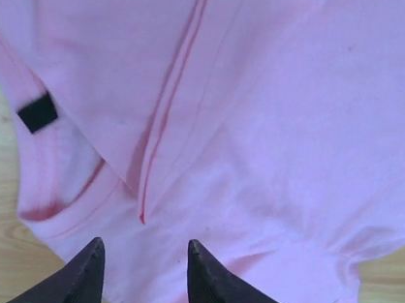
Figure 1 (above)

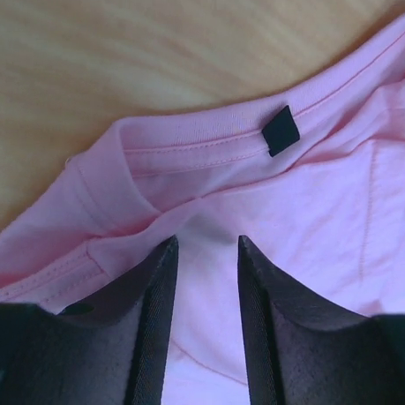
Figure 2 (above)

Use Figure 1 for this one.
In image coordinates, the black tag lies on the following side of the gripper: left.
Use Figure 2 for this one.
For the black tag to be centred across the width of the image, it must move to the left.
